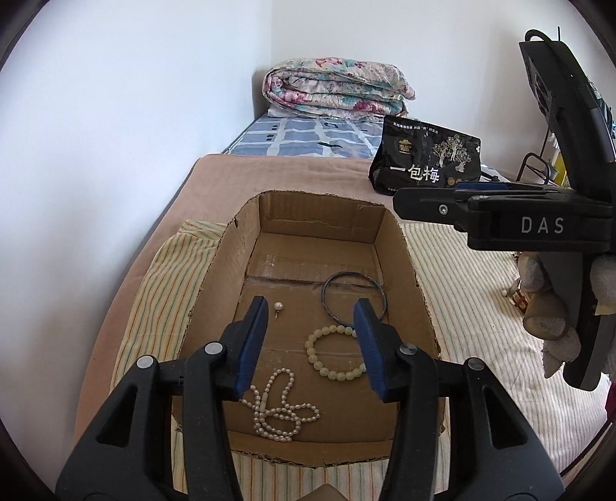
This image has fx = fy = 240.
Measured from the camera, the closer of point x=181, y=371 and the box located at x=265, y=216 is point x=181, y=371.
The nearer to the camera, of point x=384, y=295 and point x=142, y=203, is point x=384, y=295.
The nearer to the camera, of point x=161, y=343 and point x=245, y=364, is point x=245, y=364.
